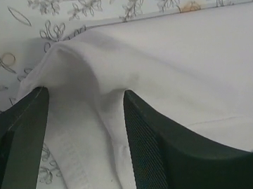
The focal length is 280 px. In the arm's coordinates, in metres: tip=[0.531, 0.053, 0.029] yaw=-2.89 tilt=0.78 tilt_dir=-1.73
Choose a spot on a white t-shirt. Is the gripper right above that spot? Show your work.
White t-shirt: at (204, 52)
Going straight down, the gripper lands at: (78, 90)
Error right in the picture ≈ 0.088 m
Error up in the picture ≈ 0.018 m
Picture right, in the arm's axes = (cos(yaw), sin(yaw)) = (cos(-2.89), sin(-2.89)) = (-0.969, -0.249)
Picture up, in the arm's axes = (-sin(yaw), cos(yaw)) = (0.249, -0.969)
Move = error right · picture right + error up · picture up = 0.088 · (-0.969, -0.249) + 0.018 · (0.249, -0.969) = (-0.081, -0.039) m
Goal = tip + move = (0.531, 0.053) + (-0.081, -0.039) = (0.450, 0.014) m
Distance to move = √((-0.081)² + (-0.039)²) = 0.090 m
Lined up (within 0.02 m)? 0.090 ≥ 0.02, so no
